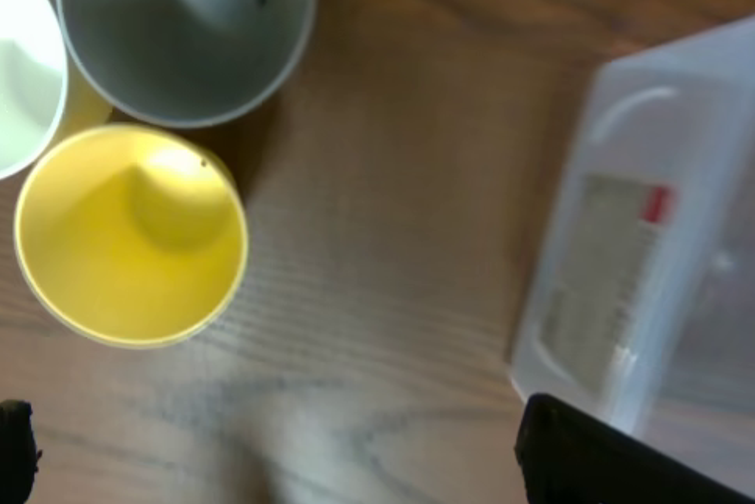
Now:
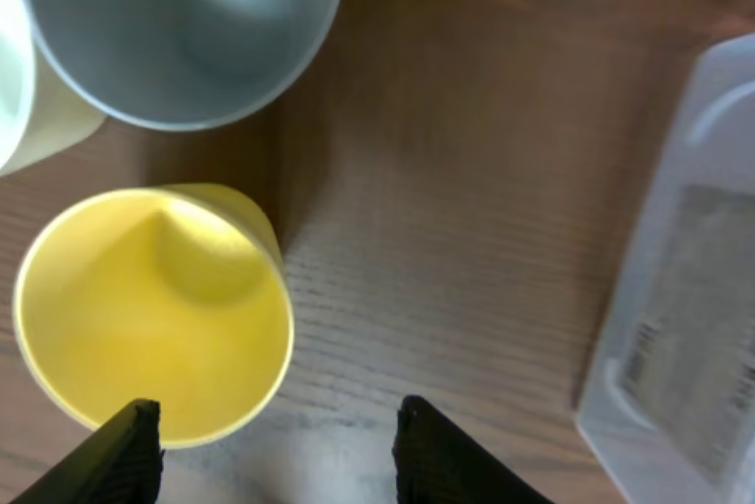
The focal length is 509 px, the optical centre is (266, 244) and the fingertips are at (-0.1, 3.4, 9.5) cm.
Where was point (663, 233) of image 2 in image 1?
[571, 214]
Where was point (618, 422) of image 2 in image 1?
[542, 374]
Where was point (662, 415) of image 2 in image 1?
[566, 359]
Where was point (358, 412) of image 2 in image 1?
[327, 374]
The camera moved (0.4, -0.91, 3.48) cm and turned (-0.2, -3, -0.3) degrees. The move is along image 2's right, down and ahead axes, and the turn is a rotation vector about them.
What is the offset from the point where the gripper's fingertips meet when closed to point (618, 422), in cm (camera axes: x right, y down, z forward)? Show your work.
Match in image 1: (542, 374)
Lens distortion: small
With the camera's turn undone = (542, 374) rotated by (0.2, 3, 0.3) degrees = (577, 378)
Disparity in y = 378 − 422 = -44 px
Pixels from centre = 378 − 244 = 134 px
Depth = (focal length × move down − pixels from centre × move ahead) ÷ disparity = (509 × (-0.91) − 134 × 3.48) ÷ (-44) = (-463.19 − 466.32) ÷ (-44) = -929.51 ÷ (-44) = 21.1 cm
Right of the camera ≈ 14.8 cm
Down from the camera ≈ 7.5 cm
Offset = (right, down, depth) − fingertips = (14.8, 7.5, 21.1) − (-0.1, 3.4, 9.5) = (14.9, 4.1, 11.6) cm
Between the fingers? no
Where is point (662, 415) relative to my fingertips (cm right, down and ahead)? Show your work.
Match in image 1: (566, 359)
Lens distortion: small
With the camera's turn undone = (566, 359) rotated by (0.2, 3, 0.3) degrees = (602, 363)
Disparity in x = 602 − 662 = -60 px
Pixels from centre = 602 − 266 = 336 px
Depth = (focal length × move right − pixels from centre × move ahead) ÷ disparity = (509 × 0.4 − 336 × 3.48) ÷ (-60) = (203.6 − 1169.28) ÷ (-60) = -965.68 ÷ (-60) = 16.1 cm
Right of the camera ≈ 12.7 cm
Down from the camera ≈ 5.5 cm
Offset = (right, down, depth) − fingertips = (12.7, 5.5, 16.1) − (-0.1, 3.4, 9.5) = (12.8, 2.1, 6.6) cm
Between the fingers? no
